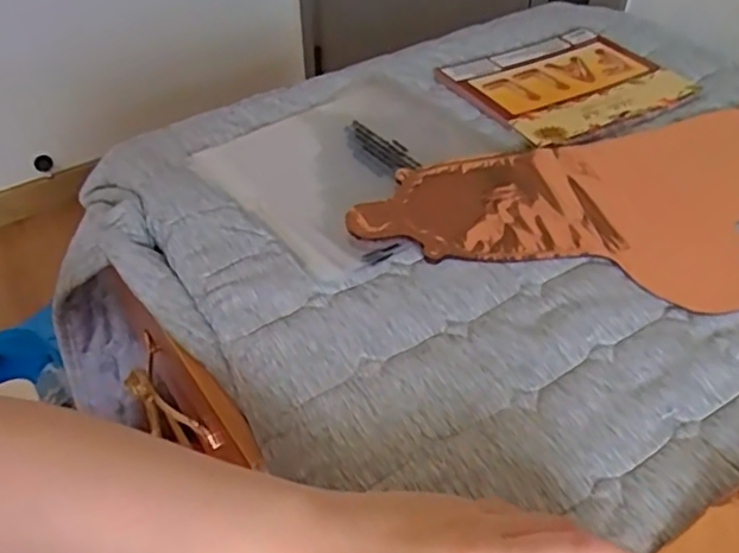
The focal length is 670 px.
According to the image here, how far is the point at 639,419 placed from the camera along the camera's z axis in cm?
38.0

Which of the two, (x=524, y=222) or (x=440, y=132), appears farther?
(x=440, y=132)

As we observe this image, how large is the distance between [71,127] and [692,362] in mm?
1559

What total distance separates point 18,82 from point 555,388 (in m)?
1.45

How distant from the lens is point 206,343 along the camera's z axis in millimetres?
451

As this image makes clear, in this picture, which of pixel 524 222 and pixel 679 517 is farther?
pixel 524 222

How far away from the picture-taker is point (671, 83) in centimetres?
64.1

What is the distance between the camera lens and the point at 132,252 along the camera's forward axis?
48.9 cm

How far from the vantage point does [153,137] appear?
1.914 ft

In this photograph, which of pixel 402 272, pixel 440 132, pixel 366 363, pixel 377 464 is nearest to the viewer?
pixel 377 464

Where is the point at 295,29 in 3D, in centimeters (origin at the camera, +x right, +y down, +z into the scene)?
(-27.3, -91.0, 246.1)

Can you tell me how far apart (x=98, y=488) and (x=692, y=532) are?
28.9cm

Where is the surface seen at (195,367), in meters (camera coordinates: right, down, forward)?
(-0.121, 0.063, 0.465)

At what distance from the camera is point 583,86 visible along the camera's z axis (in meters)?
0.65

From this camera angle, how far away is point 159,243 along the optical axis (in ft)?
1.65

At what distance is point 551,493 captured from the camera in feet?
1.14

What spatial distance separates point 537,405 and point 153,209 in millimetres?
326

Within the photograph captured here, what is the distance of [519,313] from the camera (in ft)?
1.43

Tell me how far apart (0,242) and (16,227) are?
51 millimetres

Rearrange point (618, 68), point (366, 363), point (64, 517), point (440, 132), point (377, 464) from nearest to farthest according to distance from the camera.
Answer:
point (64, 517), point (377, 464), point (366, 363), point (440, 132), point (618, 68)

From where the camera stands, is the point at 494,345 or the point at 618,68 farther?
the point at 618,68

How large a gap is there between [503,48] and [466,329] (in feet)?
1.28

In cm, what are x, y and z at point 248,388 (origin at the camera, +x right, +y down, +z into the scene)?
(-7.5, 7.0, 41.8)
